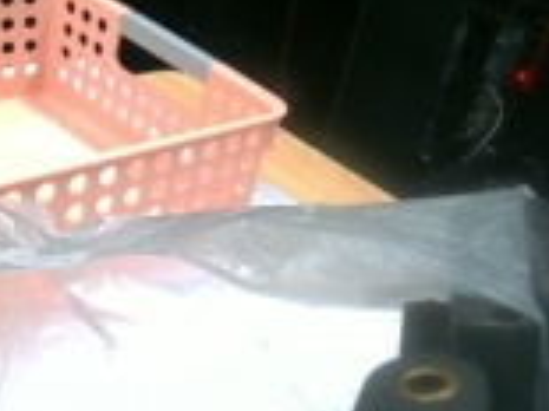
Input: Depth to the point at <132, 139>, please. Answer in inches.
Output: 20.7 in
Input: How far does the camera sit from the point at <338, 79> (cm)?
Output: 162.2 cm
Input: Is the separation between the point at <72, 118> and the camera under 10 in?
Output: no
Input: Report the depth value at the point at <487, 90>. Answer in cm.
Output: 191.3 cm
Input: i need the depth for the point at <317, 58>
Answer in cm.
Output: 162.5 cm
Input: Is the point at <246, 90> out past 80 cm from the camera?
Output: no
